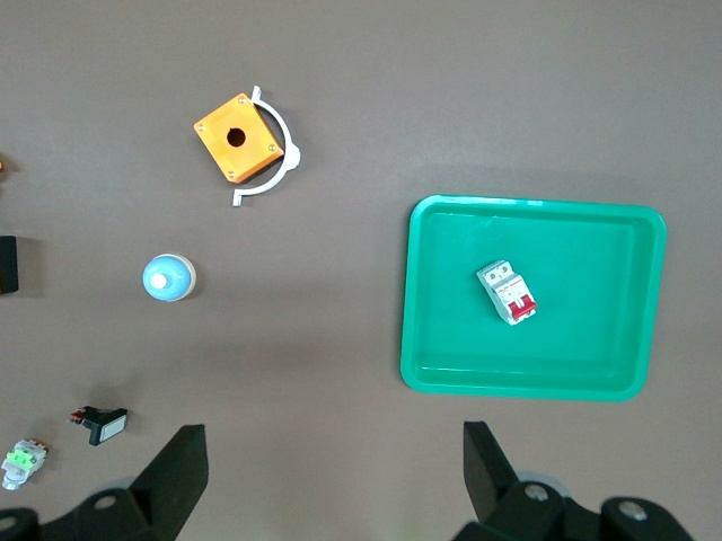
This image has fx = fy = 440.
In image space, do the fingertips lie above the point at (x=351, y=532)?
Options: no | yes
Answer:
yes
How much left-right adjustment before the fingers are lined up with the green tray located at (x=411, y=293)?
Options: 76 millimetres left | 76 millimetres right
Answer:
76 millimetres right
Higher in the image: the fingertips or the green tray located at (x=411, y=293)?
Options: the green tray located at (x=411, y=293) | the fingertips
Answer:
the green tray located at (x=411, y=293)
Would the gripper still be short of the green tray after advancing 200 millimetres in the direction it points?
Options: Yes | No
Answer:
Yes
